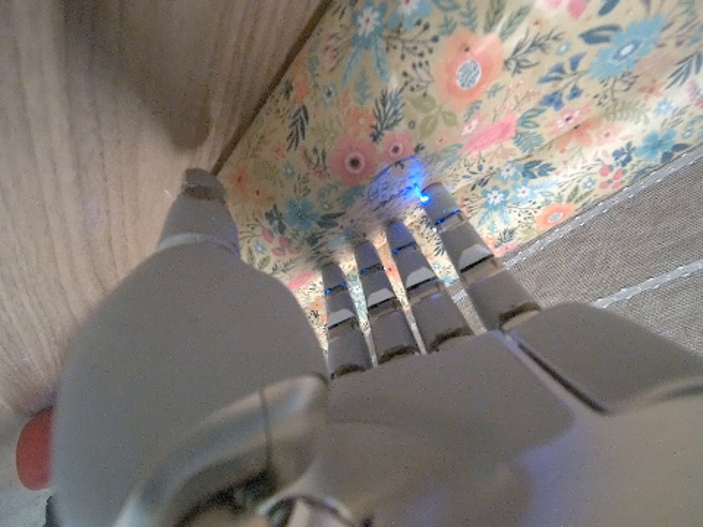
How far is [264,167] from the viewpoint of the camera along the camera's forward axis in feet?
0.394

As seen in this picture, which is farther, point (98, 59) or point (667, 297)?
point (667, 297)

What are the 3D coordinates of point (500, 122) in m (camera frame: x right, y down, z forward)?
(0.048, -0.042, 0.110)

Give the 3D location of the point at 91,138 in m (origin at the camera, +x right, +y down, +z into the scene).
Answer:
(-0.102, -0.045, 0.125)

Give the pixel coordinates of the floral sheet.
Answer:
(538, 101)

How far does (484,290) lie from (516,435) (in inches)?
1.73

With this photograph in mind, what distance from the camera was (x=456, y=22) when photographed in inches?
3.56

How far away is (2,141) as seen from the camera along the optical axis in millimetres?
110

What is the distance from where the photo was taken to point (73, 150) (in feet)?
0.411

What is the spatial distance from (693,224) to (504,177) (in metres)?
0.449

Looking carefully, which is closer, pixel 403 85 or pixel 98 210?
pixel 403 85

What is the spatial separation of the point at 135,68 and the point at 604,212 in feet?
1.811

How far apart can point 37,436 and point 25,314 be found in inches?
9.72

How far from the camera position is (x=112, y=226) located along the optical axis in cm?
16.8

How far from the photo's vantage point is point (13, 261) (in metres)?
0.155

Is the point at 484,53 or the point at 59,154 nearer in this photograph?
the point at 484,53

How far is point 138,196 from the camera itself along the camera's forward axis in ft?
0.526

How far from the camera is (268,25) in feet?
0.402
